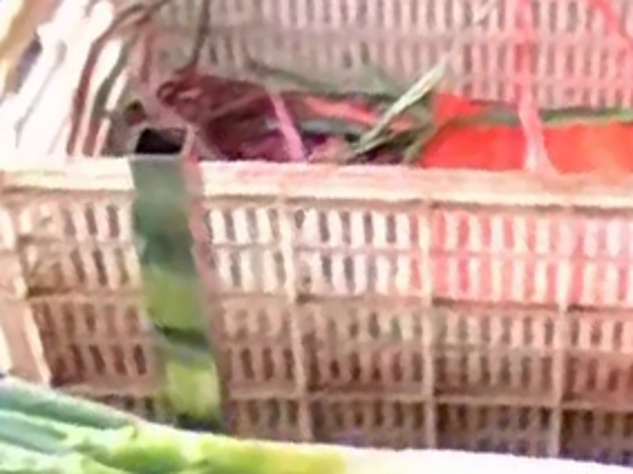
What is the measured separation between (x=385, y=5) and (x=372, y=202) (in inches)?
12.04

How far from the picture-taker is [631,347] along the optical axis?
2.791 feet

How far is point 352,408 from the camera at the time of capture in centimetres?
92.2

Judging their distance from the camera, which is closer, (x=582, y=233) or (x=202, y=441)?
(x=202, y=441)

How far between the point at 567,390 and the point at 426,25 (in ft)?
1.10

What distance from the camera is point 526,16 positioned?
1038 mm

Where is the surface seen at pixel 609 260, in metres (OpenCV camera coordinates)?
(0.173, 0.014, 0.810)

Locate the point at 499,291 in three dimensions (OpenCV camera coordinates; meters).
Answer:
(0.111, 0.033, 0.835)

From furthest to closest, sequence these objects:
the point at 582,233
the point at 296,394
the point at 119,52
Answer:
the point at 119,52 > the point at 296,394 > the point at 582,233

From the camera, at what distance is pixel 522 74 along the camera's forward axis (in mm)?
1078

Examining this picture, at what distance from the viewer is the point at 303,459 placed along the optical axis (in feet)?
2.21

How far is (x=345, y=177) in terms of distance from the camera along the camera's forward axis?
2.587 ft

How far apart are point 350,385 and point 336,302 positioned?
70 mm

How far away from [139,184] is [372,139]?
29.8 cm

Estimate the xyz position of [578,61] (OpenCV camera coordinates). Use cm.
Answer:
(20.4, -13.7, 106.6)

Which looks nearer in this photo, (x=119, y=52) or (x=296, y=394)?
(x=296, y=394)

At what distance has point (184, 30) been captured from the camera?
109.6 centimetres

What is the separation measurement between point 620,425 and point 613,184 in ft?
0.65

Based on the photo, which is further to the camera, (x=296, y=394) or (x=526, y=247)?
(x=296, y=394)

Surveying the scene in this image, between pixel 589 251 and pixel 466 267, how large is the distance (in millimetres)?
74

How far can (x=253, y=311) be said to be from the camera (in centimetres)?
86.8

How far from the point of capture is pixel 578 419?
0.90 metres

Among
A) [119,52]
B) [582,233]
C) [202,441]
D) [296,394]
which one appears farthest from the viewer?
[119,52]
